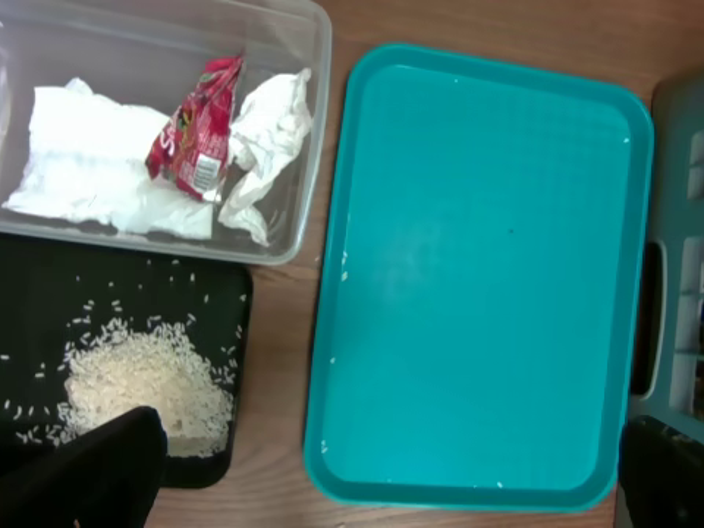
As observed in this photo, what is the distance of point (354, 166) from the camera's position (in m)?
0.435

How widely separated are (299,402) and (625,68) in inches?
18.01

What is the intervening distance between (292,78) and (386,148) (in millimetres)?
101

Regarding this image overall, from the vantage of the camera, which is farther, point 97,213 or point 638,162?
point 638,162

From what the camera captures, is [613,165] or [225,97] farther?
[613,165]

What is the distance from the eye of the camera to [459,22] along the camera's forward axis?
0.446 m

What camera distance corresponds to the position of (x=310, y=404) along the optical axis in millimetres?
423

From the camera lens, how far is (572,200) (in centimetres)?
44.9

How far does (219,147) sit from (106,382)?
0.713 feet

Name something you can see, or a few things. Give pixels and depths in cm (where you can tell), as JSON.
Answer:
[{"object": "teal tray", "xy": [481, 264], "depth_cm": 44.2}, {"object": "rice", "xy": [145, 387], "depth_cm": 41.4}, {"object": "clear tub", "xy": [308, 60]}, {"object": "crumpled napkin", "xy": [87, 163], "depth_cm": 39.9}]

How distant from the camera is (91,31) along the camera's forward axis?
16.54 inches

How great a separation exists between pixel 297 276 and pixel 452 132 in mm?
196

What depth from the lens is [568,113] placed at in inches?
17.69

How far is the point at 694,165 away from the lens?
40.0cm

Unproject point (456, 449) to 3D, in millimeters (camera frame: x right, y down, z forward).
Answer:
(99, 174, 439)

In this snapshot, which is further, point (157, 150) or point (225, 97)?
point (225, 97)

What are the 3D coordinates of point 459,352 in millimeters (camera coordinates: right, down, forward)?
(102, 83, 440)

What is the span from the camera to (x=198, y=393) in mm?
420
